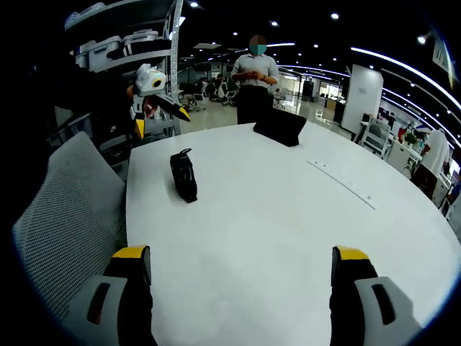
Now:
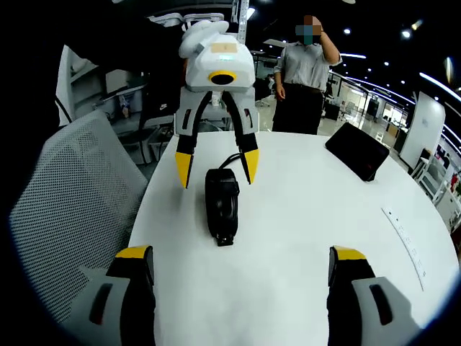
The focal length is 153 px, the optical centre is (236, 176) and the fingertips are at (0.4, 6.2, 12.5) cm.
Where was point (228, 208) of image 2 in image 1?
[188, 173]
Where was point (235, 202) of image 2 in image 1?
[191, 169]
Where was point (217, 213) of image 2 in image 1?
[182, 177]
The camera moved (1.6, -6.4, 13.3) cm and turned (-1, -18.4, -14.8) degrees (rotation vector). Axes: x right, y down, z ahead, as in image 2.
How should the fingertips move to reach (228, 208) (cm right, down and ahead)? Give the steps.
Match in image 1: (188, 173)
Lens distortion: small
Without the rotation = (188, 173) rotated by (1, 18.4, 14.8) degrees = (241, 165)
Disparity in y = 165 − 208 = -43 px
Pixels from centre = 165 − 176 = -11 px
Depth = (focal length × move down − pixels from centre × move ahead) ÷ disparity = (153 × (-6.4) − (-11) × 13.3) ÷ (-43) = (-979.2 − (-146.3)) ÷ (-43) = -832.9 ÷ (-43) = 19.4 cm
Right of the camera = (x − centre x) × depth ÷ focal length = (228 − 236) × 19.4 ÷ 153 = -1.0 cm
Down from the camera = (y − centre y) × depth ÷ focal length = (208 − 176) × 19.4 ÷ 153 = 4.1 cm
Offset = (right, down, depth) − fingertips = (-1.0, 4.1, 19.4) − (0.4, 6.2, 12.5) = (-1.4, -2.1, 6.9) cm
Between the fingers? no
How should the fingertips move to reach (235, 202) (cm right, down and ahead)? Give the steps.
Match in image 1: (191, 169)
Lens distortion: small
Without the rotation = (191, 169) rotated by (1, 18.4, 14.8) degrees = (244, 162)
Disparity in y = 162 − 202 = -40 px
Pixels from centre = 162 − 176 = -14 px
Depth = (focal length × move down − pixels from centre × move ahead) ÷ disparity = (153 × (-6.4) − (-14) × 13.3) ÷ (-40) = (-979.2 − (-186.2)) ÷ (-40) = -793 ÷ (-40) = 19.8 cm
Right of the camera = (x − centre x) × depth ÷ focal length = (235 − 236) × 19.8 ÷ 153 = -0.1 cm
Down from the camera = (y − centre y) × depth ÷ focal length = (202 − 176) × 19.8 ÷ 153 = 3.4 cm
Offset = (right, down, depth) − fingertips = (-0.1, 3.4, 19.8) − (0.4, 6.2, 12.5) = (-0.5, -2.8, 7.3) cm
Between the fingers? no
